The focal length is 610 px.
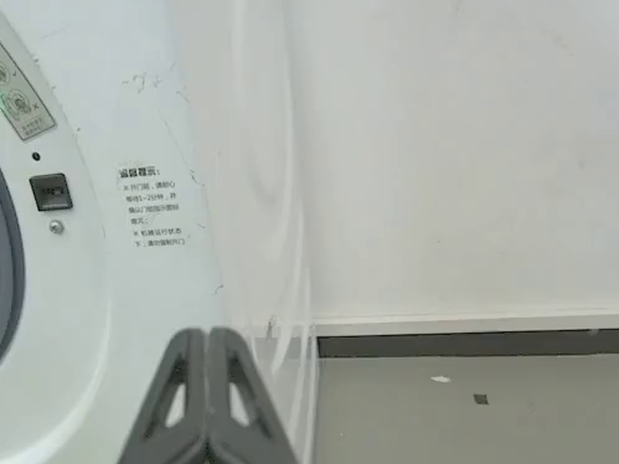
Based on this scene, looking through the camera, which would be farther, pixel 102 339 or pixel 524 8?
pixel 524 8

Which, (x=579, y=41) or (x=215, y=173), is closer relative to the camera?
(x=215, y=173)

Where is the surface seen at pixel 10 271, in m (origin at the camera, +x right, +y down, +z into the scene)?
(-0.196, 0.024, 0.374)

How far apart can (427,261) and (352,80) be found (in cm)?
27.3

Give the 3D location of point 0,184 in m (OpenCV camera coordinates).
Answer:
(-0.190, -0.031, 0.355)

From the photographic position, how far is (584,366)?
932 millimetres

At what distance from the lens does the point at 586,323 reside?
3.024 feet

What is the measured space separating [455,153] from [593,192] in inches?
7.09

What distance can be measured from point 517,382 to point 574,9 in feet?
1.57

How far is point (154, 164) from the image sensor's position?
1.050ft

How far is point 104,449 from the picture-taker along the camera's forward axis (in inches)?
16.06

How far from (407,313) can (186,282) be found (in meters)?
0.64

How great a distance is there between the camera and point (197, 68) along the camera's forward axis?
32.8cm

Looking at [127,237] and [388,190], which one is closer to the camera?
[127,237]

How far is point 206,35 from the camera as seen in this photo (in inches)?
14.04

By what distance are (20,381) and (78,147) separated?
0.21 metres

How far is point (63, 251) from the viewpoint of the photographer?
0.37 m

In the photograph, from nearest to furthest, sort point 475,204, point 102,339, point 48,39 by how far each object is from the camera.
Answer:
point 48,39 → point 102,339 → point 475,204

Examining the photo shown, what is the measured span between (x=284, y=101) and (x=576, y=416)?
0.55 metres

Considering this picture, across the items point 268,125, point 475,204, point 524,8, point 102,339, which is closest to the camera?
point 102,339

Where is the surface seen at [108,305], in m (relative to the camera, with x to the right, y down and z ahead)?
(-0.123, 0.044, 0.358)

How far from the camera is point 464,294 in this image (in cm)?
92.6

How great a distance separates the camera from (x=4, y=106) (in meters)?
0.33
